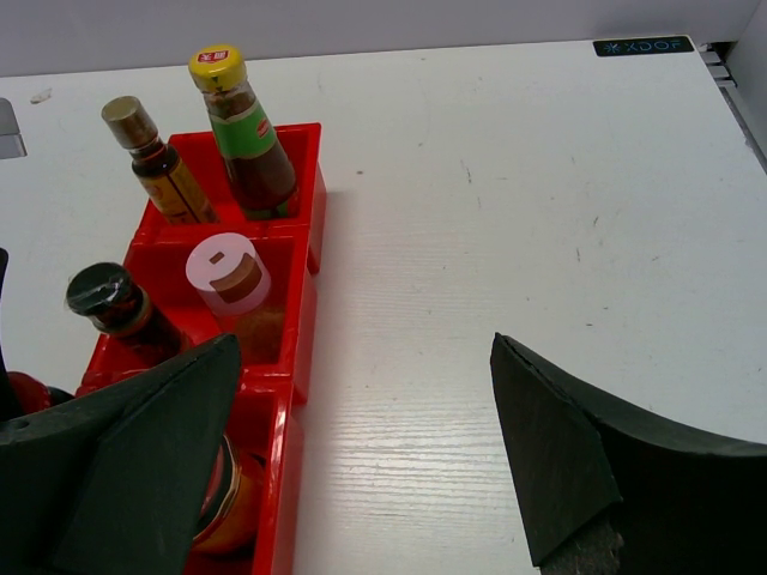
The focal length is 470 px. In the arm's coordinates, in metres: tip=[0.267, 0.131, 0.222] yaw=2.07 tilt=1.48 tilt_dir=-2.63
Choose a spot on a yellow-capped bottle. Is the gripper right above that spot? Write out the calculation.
Yellow-capped bottle: at (259, 168)
Going straight down, the gripper lands at: (410, 487)
Error right in the image: about -0.093 m
Error up in the image: about 0.190 m
Image right, in the arm's axes = (cos(yaw), sin(yaw)) = (cos(2.07), sin(2.07)) = (-0.479, 0.878)
Image up, in the arm's axes = (-sin(yaw), cos(yaw)) = (-0.878, -0.479)
Move = error right * image right + error up * image up = -0.093 * (-0.479, 0.878) + 0.190 * (-0.878, -0.479) = (-0.122, -0.173) m
New position = tip + move = (0.267, 0.131) + (-0.122, -0.173) = (0.145, -0.042) m
Distance to move = sqrt((-0.122)^2 + (-0.173)^2) = 0.212 m
Lined up (within 0.02 m)? 0.212 >= 0.02, so no
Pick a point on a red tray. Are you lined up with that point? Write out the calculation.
Red tray: at (289, 246)
Going straight down, the gripper lands at: (410, 487)
Error right in the image: about -0.081 m
Error up in the image: about 0.156 m
Image right, in the arm's axes = (cos(yaw), sin(yaw)) = (cos(2.07), sin(2.07)) = (-0.479, 0.878)
Image up, in the arm's axes = (-sin(yaw), cos(yaw)) = (-0.878, -0.479)
Move = error right * image right + error up * image up = -0.081 * (-0.479, 0.878) + 0.156 * (-0.878, -0.479) = (-0.098, -0.146) m
New position = tip + move = (0.267, 0.131) + (-0.098, -0.146) = (0.169, -0.015) m
Distance to move = sqrt((-0.098)^2 + (-0.146)^2) = 0.176 m
Lined up (within 0.02 m)? 0.176 >= 0.02, so no
